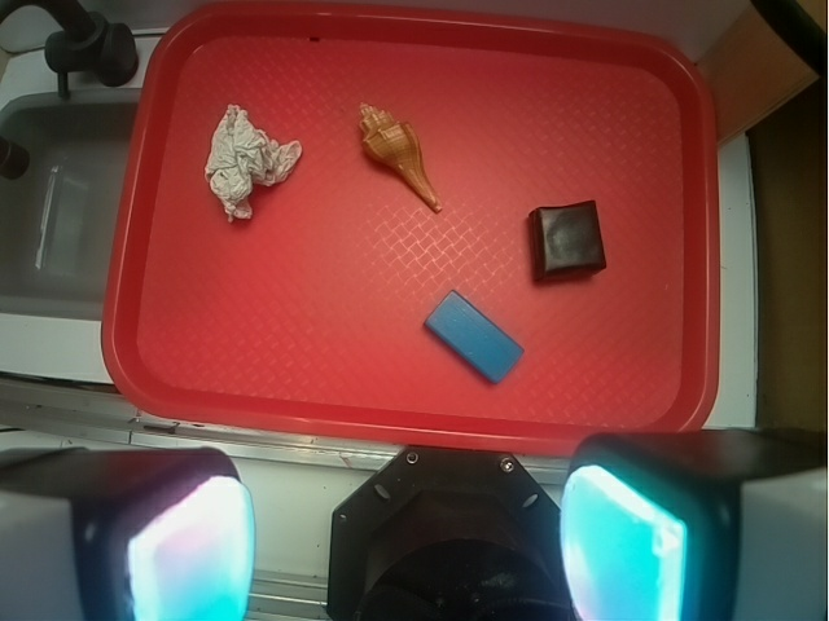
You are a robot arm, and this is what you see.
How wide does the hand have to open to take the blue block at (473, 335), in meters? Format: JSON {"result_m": 0.031}
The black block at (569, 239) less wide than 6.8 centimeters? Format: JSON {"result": true}
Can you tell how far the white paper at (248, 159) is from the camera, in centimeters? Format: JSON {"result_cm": 27.1}
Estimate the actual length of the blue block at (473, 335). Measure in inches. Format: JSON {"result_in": 2.5}
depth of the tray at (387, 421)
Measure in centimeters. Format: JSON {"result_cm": 28.7}
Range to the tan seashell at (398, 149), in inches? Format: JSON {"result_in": 11.2}
